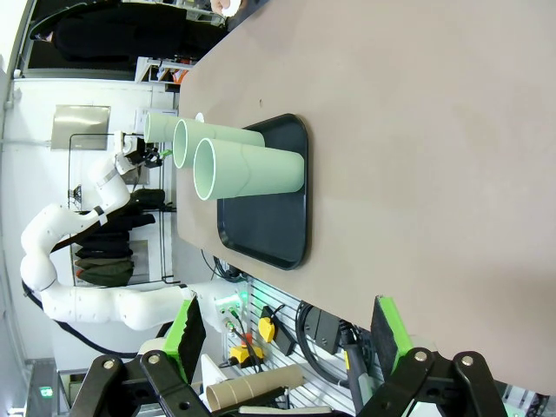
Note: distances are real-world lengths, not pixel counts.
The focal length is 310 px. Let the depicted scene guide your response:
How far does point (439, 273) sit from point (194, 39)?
246.2 centimetres

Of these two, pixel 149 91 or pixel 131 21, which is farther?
pixel 149 91

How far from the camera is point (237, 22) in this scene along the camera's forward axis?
254.9 cm

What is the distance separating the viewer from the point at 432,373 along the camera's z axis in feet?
0.289

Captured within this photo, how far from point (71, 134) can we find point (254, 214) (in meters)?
3.867

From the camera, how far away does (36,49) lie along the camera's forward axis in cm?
273.4

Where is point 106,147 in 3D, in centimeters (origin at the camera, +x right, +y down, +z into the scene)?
(-225.1, -92.6, 359.4)

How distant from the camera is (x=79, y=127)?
3340 millimetres

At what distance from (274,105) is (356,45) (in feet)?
0.690

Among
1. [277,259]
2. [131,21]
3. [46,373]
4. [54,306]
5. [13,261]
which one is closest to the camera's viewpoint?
[277,259]

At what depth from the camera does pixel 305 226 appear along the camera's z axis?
0.486 metres

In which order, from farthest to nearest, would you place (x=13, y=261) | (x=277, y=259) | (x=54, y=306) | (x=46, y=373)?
1. (x=46, y=373)
2. (x=13, y=261)
3. (x=54, y=306)
4. (x=277, y=259)

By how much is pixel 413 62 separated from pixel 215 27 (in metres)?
2.458

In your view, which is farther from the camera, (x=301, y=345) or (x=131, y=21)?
(x=131, y=21)

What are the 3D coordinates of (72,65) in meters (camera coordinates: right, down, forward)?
(-2.688, -1.983, 3.107)

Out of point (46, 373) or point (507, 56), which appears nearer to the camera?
point (507, 56)

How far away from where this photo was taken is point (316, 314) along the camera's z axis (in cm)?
69.8

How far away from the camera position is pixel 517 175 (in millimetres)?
235

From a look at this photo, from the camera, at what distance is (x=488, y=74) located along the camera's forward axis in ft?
0.803

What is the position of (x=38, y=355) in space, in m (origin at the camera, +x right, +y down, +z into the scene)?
(-3.457, 1.965, 3.243)

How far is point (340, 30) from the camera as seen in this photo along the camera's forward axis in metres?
0.408

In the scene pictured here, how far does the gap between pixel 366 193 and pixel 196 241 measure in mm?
664

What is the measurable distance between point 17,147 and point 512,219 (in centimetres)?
447.0
